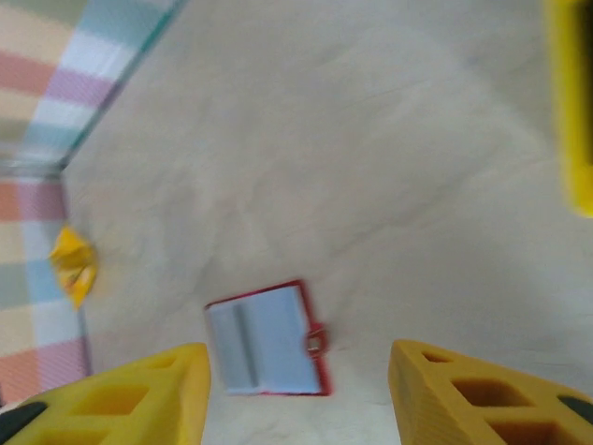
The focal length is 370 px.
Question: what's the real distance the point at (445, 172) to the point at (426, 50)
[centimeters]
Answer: ~8.6 centimeters

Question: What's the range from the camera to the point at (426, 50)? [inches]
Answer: Maybe 10.0 inches.

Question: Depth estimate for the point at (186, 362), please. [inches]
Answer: Roughly 3.1 inches from the viewpoint.

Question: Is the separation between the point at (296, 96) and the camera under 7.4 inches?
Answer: no

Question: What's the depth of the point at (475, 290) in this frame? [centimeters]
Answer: I'd estimate 23.8 centimeters.

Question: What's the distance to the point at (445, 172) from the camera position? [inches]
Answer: Looks like 9.8 inches.

